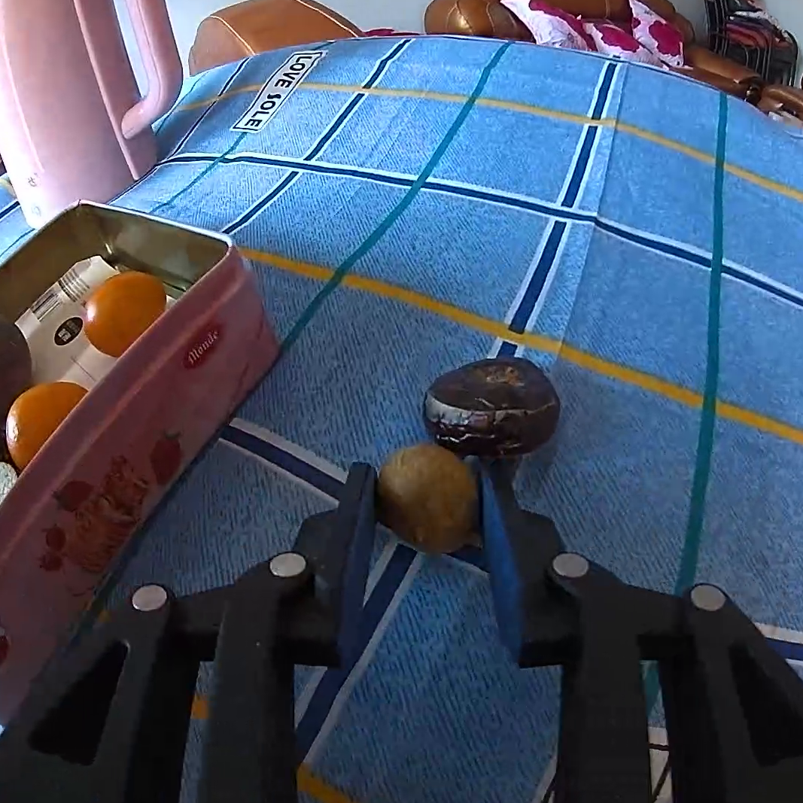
(1) On which side should I place a label so it sits over the large orange at pixel (34, 415), right or left?
Solution: left
(2) If the small tan round fruit at pixel (424, 490) were moved to the other side of the large orange at pixel (34, 415), which way would it travel in the picture, left or right?
Solution: left
